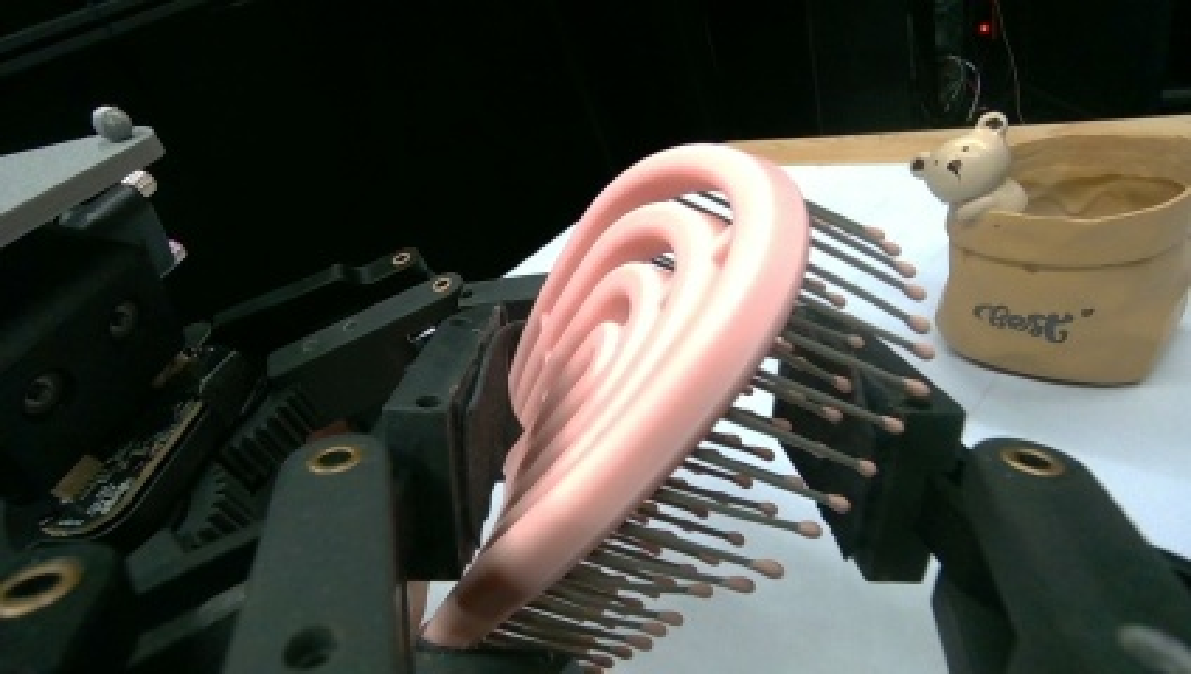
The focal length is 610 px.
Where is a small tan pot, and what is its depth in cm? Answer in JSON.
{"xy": [1068, 282], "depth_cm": 21.4}
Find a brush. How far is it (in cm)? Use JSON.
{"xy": [709, 273], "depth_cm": 7.0}
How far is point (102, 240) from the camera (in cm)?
11.9
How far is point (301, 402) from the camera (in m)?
0.135
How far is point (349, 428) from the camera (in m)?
0.146
